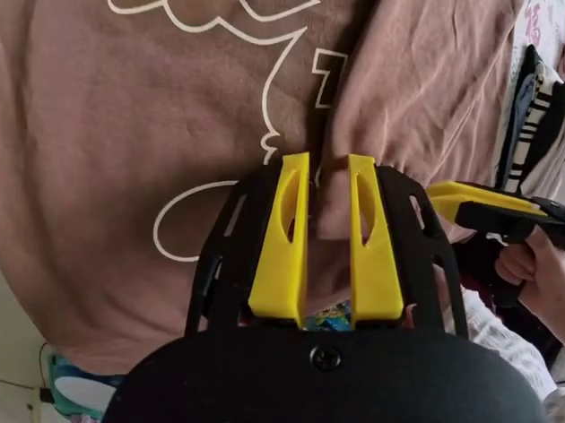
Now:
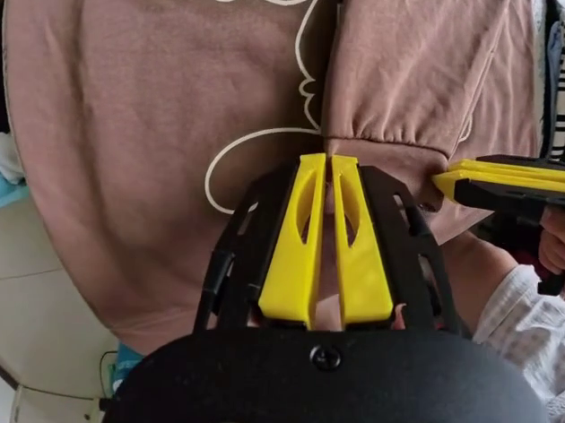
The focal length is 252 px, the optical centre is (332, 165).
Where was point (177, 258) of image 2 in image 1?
[124, 298]
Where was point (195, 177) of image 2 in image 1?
[143, 224]
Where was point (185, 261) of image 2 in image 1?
[132, 301]
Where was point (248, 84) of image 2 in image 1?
[206, 132]
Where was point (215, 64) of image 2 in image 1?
[171, 106]
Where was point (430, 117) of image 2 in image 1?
moved
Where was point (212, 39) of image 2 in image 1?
[170, 76]
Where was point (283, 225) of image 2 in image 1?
moved
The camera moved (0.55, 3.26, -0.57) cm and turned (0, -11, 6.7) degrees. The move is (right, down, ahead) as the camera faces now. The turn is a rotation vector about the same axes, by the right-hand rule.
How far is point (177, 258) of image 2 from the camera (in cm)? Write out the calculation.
In image 1: (124, 298)
Lens distortion: too large to triangulate
Depth by eye ≈ 12.9 cm
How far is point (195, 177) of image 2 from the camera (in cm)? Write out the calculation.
In image 1: (143, 224)
Lens distortion: too large to triangulate
Depth by eye ≈ 12.4 cm
